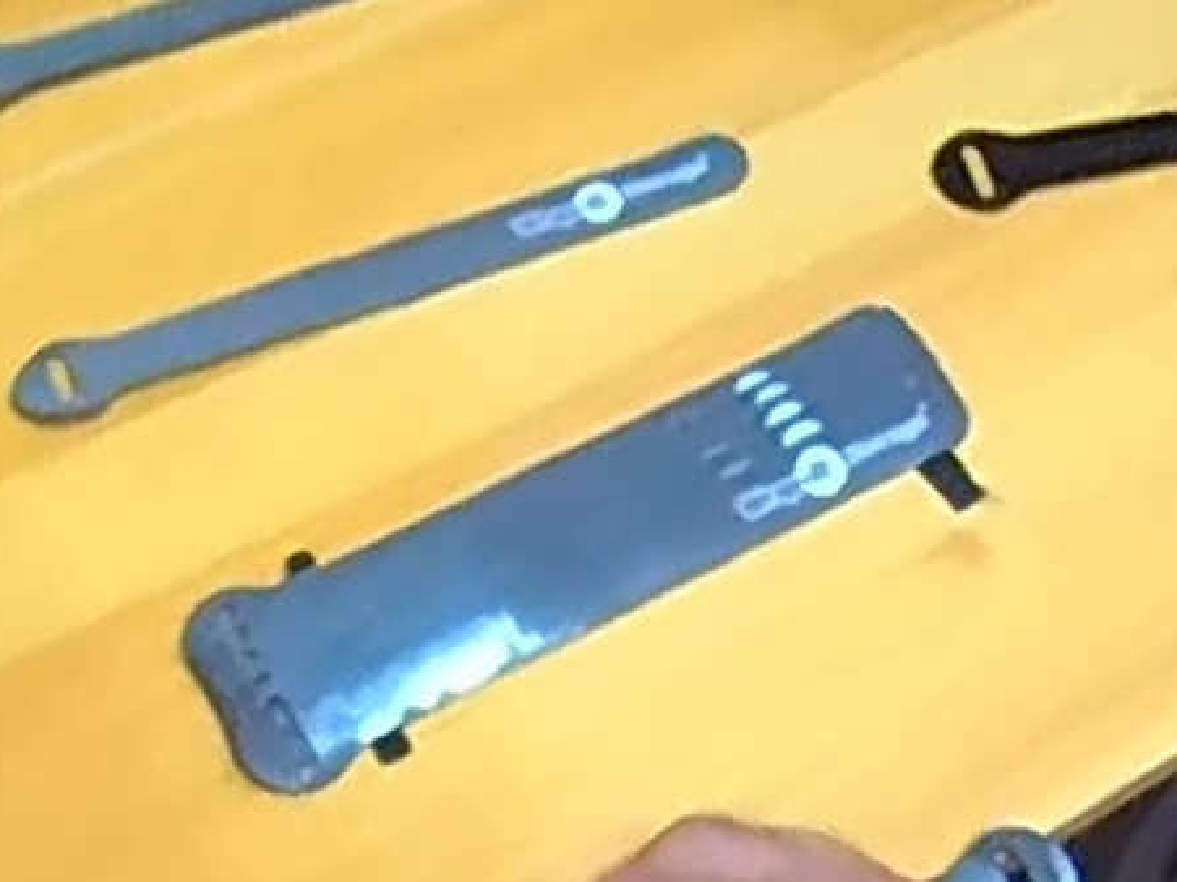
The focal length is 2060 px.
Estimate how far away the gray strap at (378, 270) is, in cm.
54.3
